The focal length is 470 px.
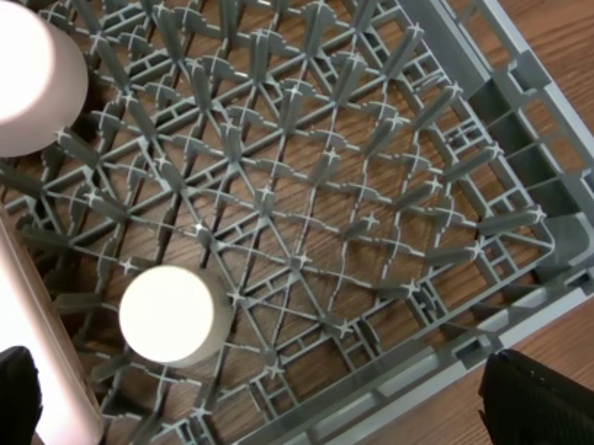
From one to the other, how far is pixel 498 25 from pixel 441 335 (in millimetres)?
241

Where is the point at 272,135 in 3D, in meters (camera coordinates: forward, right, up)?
(0.406, -0.021, 0.075)

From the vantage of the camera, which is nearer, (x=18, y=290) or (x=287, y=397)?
(x=18, y=290)

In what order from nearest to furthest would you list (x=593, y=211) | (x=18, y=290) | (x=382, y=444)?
(x=18, y=290)
(x=593, y=211)
(x=382, y=444)

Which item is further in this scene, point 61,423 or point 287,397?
point 287,397

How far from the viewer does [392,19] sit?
440mm

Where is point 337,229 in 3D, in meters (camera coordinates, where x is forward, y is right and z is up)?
(0.401, 0.033, -0.005)

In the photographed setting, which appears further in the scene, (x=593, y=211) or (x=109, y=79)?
(x=109, y=79)

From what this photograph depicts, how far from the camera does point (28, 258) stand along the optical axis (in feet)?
0.75

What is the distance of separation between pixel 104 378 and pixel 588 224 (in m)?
0.38

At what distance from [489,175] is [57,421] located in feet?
1.23

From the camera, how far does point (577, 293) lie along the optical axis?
32.1cm

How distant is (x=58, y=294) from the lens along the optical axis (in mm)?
374

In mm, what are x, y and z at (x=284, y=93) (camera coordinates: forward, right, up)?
(390, -11, 107)

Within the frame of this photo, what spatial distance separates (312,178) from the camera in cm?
40.0

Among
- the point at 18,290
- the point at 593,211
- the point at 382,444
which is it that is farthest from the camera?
the point at 382,444

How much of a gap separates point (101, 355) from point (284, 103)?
0.833ft

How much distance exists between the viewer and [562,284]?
13.75 inches

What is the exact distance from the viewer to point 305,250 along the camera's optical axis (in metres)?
0.40

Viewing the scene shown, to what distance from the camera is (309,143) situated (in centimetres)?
41.5

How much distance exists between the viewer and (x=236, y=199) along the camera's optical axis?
0.40 m

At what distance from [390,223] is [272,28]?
0.21m

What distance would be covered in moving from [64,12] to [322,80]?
23.9cm
